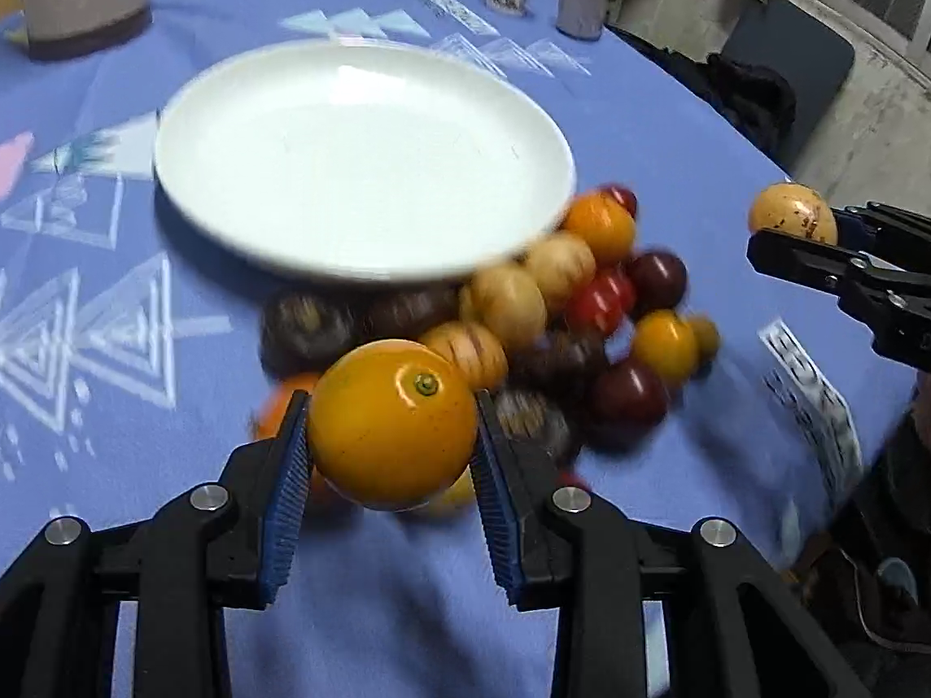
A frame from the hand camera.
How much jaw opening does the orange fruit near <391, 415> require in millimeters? 35mm.
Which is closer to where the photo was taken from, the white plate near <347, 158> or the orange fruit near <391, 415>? The orange fruit.
